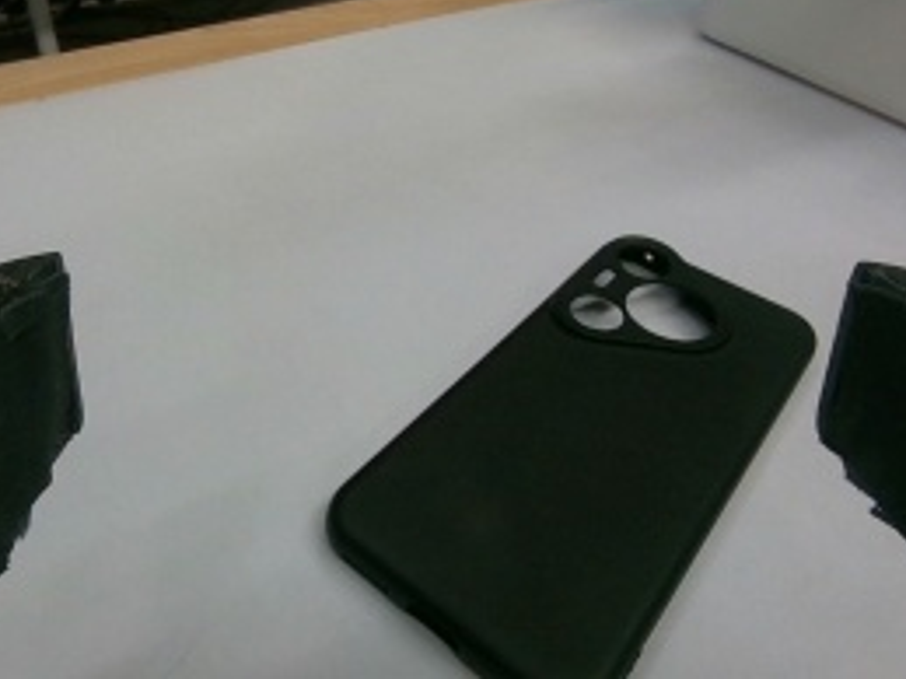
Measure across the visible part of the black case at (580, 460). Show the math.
Real size ≈ 7.6 cm
Opposite edges: (451, 385), (705, 534)
Apparent size = √((705 − 451)² + (534 − 385)²) = 294 px
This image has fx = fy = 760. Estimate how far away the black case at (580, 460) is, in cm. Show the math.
Depth = focal length × real size / apparent size = 760 × 7.6 / 294 = 19.6 cm
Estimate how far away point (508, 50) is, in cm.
43.7
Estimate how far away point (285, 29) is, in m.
0.500
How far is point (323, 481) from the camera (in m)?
0.208
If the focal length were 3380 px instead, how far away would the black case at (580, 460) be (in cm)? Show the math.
Depth = focal length × real size / apparent size = 3380 × 7.6 / 294 = 87.4 cm
